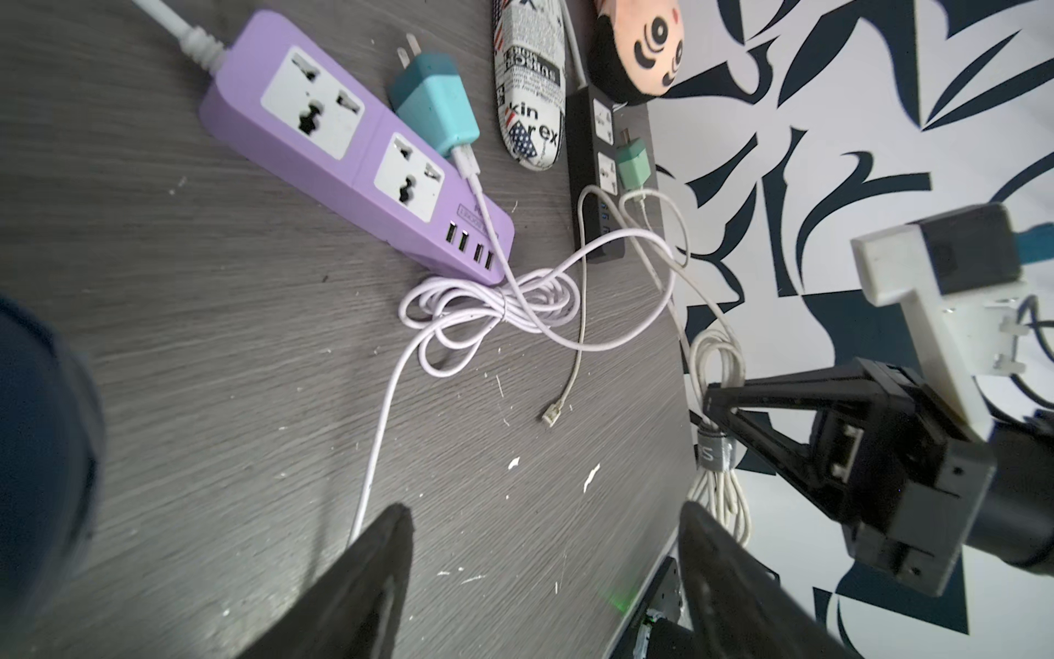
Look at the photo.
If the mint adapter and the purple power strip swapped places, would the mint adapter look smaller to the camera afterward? no
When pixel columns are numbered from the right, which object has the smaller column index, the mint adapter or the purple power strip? the mint adapter
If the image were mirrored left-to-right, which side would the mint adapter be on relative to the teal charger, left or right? left
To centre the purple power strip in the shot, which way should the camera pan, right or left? left
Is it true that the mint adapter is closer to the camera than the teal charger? no
